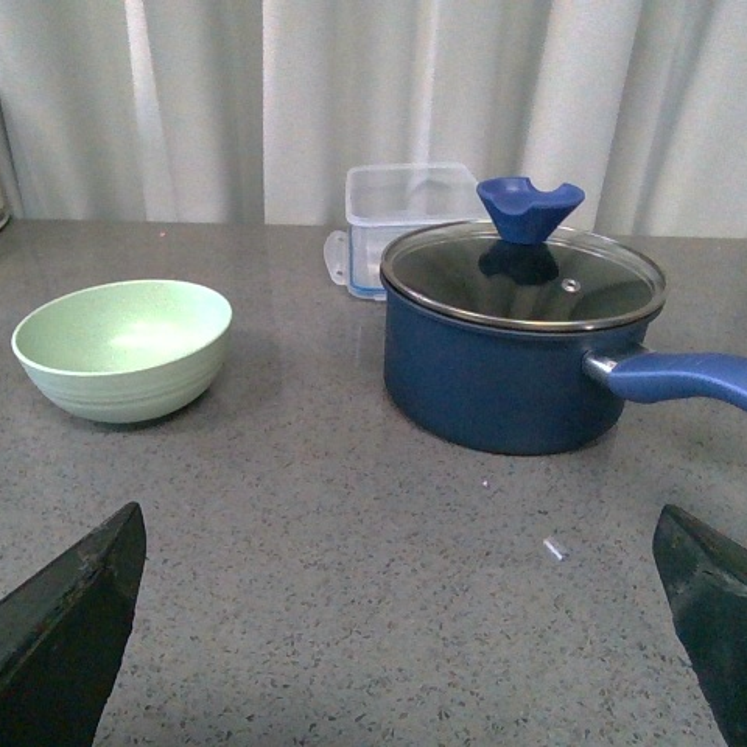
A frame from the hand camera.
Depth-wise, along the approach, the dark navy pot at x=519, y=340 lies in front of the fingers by 213 mm.
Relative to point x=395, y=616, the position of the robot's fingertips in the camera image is higher.
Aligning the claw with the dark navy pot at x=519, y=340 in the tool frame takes 86 mm to the right and 73 mm down.
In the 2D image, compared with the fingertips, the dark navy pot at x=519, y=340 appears higher.
